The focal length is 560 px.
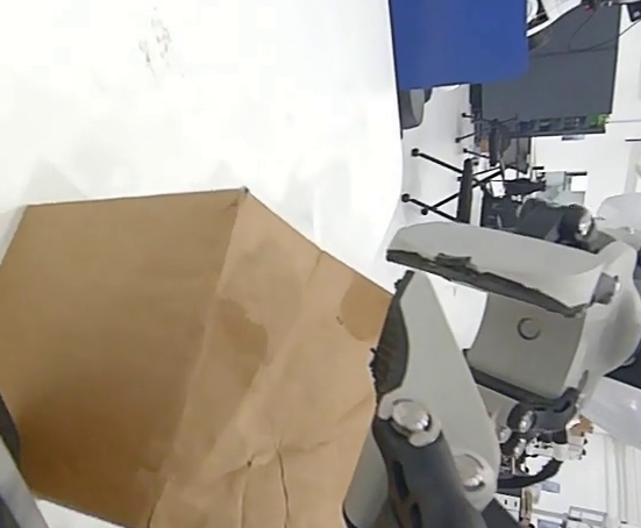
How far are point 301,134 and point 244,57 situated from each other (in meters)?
0.089

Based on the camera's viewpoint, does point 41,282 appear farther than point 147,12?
No

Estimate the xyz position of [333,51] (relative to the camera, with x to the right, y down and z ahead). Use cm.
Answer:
(0.9, -16.0, 43.2)

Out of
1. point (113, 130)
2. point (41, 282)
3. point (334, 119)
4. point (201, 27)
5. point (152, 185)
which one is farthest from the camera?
point (334, 119)

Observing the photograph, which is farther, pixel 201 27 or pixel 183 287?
pixel 201 27

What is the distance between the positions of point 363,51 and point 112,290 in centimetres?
43.2

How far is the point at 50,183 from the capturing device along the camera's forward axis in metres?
0.172

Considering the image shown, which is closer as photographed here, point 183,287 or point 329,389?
point 183,287

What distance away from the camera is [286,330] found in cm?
14.2

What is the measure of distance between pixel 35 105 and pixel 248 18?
16.7cm

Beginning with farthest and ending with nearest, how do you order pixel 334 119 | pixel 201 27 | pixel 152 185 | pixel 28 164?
1. pixel 334 119
2. pixel 201 27
3. pixel 152 185
4. pixel 28 164

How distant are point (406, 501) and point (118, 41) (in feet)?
0.627

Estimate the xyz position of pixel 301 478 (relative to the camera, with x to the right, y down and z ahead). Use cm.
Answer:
(-0.5, 5.6, 14.5)

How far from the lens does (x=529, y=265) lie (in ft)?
0.559

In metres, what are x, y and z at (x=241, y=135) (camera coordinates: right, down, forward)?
(-0.042, -0.069, 0.299)

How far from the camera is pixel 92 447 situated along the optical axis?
11.5 centimetres

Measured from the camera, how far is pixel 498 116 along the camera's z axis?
4.790m

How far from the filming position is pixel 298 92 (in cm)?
37.1

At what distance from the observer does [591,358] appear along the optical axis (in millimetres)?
239

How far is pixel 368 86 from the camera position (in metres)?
0.528

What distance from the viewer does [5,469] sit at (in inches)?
2.94
